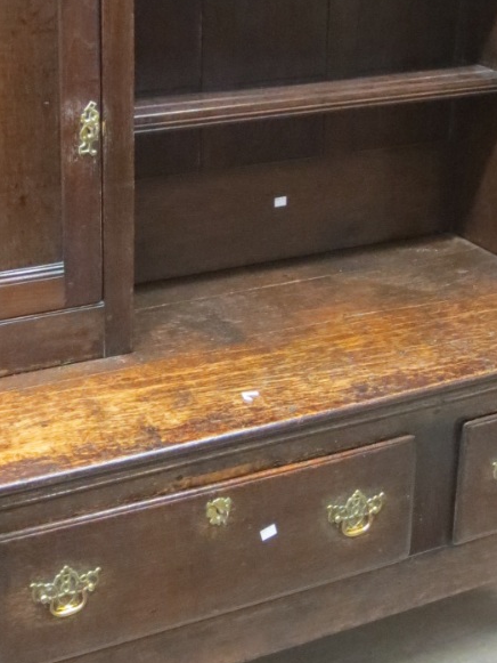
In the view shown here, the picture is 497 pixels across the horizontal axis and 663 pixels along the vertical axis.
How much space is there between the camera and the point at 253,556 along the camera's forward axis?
1805 mm

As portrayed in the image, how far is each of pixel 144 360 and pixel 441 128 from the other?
2.57ft

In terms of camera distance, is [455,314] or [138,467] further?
[455,314]

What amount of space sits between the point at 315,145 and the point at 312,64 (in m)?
0.14

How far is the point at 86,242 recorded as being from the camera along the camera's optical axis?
181 centimetres

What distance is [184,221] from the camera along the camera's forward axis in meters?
2.16

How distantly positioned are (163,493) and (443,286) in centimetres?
69

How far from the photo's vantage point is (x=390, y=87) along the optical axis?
206 cm

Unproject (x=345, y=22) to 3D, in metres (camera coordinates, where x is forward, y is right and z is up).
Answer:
(2.19, 0.17, 0.53)

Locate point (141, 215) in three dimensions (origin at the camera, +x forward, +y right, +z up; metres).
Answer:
(2.12, -0.17, 0.19)

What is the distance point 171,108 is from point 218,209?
0.31m

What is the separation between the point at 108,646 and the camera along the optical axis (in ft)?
5.73

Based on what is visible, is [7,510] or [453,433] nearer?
[7,510]

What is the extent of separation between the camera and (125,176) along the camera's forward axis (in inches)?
71.0

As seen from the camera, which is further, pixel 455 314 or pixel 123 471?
pixel 455 314

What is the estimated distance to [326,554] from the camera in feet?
6.14

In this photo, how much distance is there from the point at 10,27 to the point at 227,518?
2.30ft

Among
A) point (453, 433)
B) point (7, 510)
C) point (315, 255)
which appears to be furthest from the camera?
point (315, 255)

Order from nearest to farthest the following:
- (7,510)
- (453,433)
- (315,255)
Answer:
(7,510) → (453,433) → (315,255)

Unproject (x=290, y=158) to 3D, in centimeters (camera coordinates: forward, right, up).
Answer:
(222, 7, 30)

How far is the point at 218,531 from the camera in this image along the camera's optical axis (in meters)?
1.77

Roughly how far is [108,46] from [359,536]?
77cm

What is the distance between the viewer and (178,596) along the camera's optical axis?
177 centimetres
